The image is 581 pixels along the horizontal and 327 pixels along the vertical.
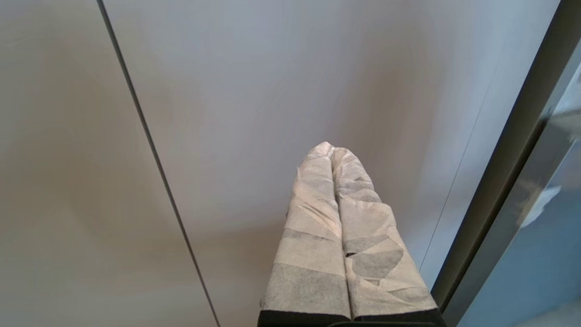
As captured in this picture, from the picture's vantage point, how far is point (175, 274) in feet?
1.617

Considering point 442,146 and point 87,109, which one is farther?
point 442,146

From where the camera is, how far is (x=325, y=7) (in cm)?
32.6

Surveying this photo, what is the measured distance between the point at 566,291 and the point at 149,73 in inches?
49.01

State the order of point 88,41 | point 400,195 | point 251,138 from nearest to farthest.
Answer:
1. point 88,41
2. point 251,138
3. point 400,195

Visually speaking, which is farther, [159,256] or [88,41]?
[159,256]

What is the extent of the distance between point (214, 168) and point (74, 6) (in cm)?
19.7

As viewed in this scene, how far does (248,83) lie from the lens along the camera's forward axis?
34.8cm

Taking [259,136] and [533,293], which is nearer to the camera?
[259,136]

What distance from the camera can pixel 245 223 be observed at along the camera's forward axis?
0.474 m

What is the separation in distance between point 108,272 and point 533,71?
0.670 m

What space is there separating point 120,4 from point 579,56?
56.0 centimetres

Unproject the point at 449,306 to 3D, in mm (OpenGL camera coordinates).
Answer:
(417, -376, -866)

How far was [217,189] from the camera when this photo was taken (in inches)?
16.54

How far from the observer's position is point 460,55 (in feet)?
1.363

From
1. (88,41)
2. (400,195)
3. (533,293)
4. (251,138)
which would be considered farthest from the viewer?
(533,293)

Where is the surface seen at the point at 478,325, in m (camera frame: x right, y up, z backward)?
(0.515, -0.446, -0.899)

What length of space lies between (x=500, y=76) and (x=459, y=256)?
0.465 m

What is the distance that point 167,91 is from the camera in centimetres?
32.6

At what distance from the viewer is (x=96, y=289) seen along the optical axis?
1.505ft

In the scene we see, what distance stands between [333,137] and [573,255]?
2.482 feet

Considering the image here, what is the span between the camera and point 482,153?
563mm

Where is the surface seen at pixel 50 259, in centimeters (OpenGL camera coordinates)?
(-28.4, -11.4, -40.2)
